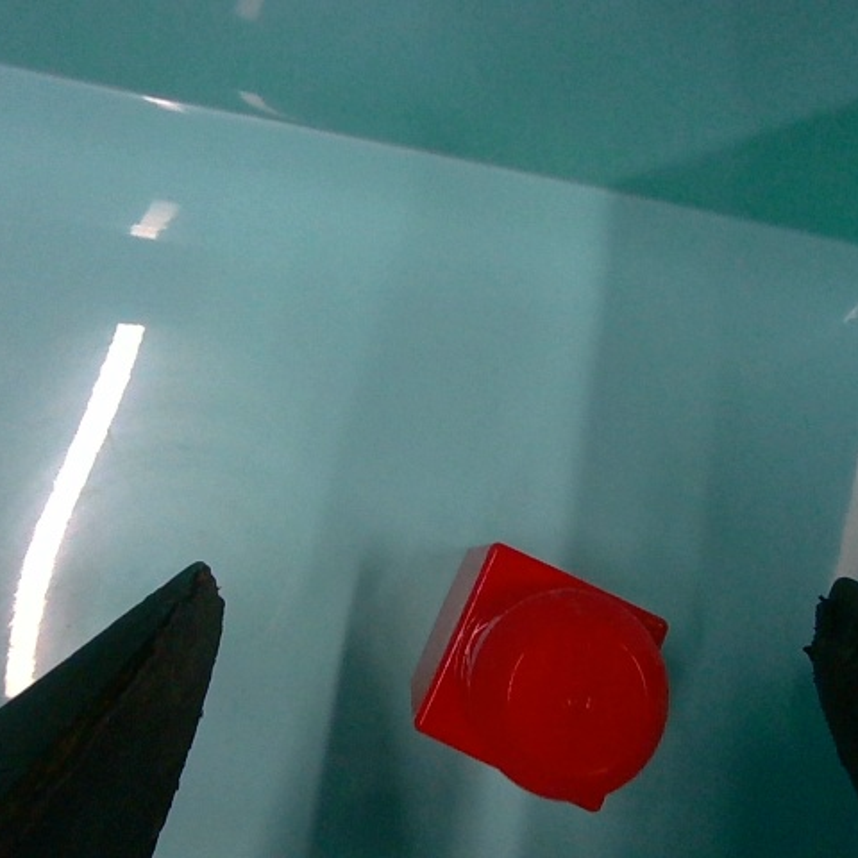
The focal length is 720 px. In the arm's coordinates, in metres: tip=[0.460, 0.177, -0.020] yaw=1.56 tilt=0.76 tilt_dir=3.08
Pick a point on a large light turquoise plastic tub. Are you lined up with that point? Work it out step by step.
Large light turquoise plastic tub: at (311, 358)
Where the gripper would land if lowered straight down: (510, 607)
Gap right in the picture ≈ -0.037 m
Gap up in the picture ≈ 0.050 m
Picture right, in the arm's axes = (cos(yaw), sin(yaw)) = (cos(1.56), sin(1.56)) = (0.011, 1.000)
Picture up, in the arm's axes = (-sin(yaw), cos(yaw)) = (-1.000, 0.011)
Move = gap right × picture right + gap up × picture up = -0.037 × (0.011, 1.000) + 0.050 × (-1.000, 0.011) = (-0.050, -0.036) m
Goal = tip + move = (0.460, 0.177) + (-0.050, -0.036) = (0.410, 0.141) m
Length of the move = √((-0.050)² + (-0.036)²) = 0.062 m
Lined up (within 0.02 m)? 0.062 ≥ 0.02, so no
